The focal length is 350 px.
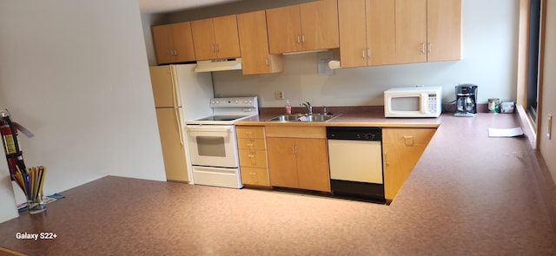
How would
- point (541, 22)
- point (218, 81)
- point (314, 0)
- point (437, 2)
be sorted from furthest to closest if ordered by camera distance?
point (218, 81) > point (314, 0) > point (437, 2) > point (541, 22)

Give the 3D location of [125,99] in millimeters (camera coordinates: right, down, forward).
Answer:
(-847, -159, 1967)

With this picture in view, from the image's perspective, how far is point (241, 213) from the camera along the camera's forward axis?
128 centimetres

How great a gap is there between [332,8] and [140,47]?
210 cm

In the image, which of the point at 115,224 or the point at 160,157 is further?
the point at 160,157

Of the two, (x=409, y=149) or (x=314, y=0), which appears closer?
(x=409, y=149)

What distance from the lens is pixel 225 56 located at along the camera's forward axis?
4164 mm

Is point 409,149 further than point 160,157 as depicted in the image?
Yes

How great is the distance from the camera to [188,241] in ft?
3.60

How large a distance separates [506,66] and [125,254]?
3446 millimetres

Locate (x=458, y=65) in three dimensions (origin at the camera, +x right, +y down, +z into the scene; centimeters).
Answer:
(173, -60, 340)

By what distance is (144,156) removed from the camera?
2074mm

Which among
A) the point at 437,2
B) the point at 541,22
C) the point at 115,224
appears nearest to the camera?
the point at 115,224

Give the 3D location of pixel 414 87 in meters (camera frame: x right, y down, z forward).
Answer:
(1.36, -0.41, 3.53)

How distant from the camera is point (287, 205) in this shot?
1.33 meters

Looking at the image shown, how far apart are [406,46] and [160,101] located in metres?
2.83

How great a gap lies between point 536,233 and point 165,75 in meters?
3.86

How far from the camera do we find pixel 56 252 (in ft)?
3.68

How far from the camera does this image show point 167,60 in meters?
4.54

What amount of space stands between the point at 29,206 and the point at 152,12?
359 cm

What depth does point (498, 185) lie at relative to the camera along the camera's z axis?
1.43 metres

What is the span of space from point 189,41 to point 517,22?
11.2ft

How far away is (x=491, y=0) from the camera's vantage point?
3.16m
